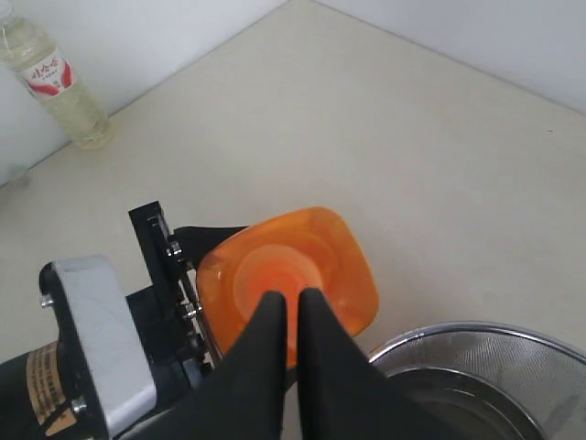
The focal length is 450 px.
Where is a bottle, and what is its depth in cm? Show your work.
Position in the image: (29, 50)
Endpoints: (30, 91), (65, 60)
Apparent size = sqrt((65 - 30)**2 + (91 - 60)**2) = 47 px
True size ~ 6.2 cm
Depth = focal length * true size / apparent size = 450 * 6.2 / 47 = 59.4 cm
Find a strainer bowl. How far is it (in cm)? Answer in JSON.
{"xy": [501, 382], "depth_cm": 28.7}
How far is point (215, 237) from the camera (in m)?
0.29
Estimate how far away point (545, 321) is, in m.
0.36
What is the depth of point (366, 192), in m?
0.48
